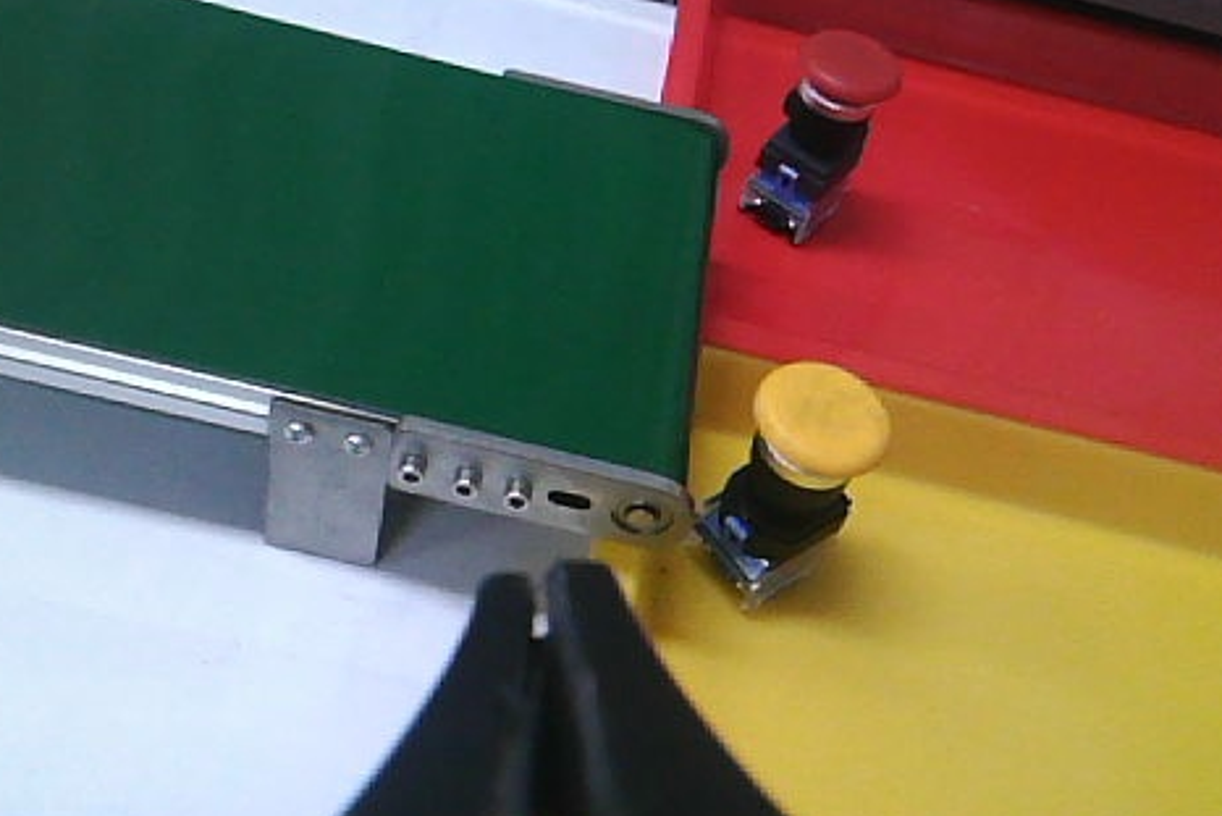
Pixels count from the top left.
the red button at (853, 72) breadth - 36 millimetres
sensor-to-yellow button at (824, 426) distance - 347 millimetres
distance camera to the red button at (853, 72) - 457 millimetres
